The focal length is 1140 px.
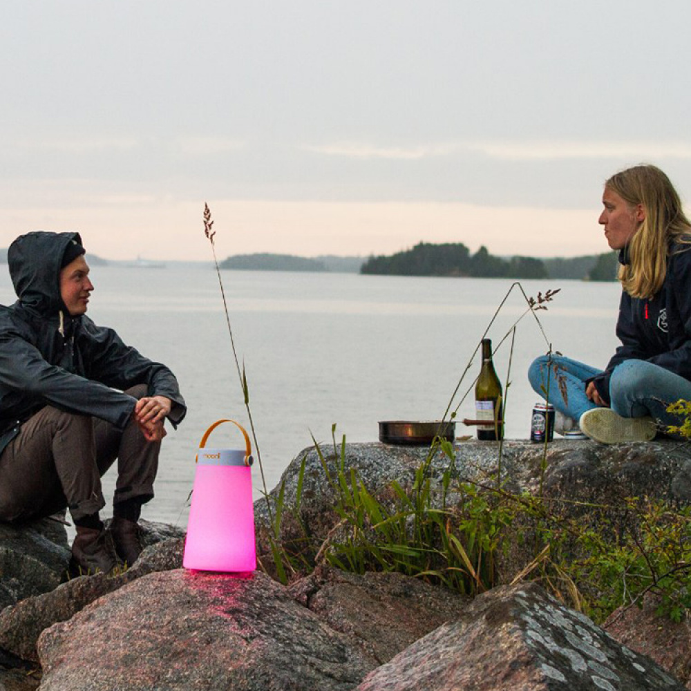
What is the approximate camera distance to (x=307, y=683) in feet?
11.3

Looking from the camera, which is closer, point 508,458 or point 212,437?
point 508,458

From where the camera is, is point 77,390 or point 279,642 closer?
point 279,642

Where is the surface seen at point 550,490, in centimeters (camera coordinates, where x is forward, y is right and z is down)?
(486, 87, 62)

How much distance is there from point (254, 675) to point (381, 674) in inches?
16.5

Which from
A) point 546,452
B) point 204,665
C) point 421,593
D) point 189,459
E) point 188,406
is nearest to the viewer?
point 204,665

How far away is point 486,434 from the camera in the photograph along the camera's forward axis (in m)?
5.47

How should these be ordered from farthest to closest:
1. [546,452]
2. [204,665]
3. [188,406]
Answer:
[188,406], [546,452], [204,665]

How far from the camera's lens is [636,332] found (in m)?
5.71

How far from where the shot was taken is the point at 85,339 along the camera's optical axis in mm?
5789

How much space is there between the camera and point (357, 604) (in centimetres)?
405

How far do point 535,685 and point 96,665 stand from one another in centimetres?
152

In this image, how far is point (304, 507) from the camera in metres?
4.98

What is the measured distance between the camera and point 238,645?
138 inches

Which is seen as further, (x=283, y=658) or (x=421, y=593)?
(x=421, y=593)

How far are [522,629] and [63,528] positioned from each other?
11.7 feet

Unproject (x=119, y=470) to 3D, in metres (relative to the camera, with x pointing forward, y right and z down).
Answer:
(5.52, -1.09, 0.60)

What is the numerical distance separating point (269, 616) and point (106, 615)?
56 centimetres

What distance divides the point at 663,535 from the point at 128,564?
9.06 feet

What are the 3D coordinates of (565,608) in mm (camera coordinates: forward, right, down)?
(3135, 604, 722)

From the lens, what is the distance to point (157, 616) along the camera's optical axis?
12.0 feet

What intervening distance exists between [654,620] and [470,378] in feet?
58.1

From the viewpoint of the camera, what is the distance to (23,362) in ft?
17.2
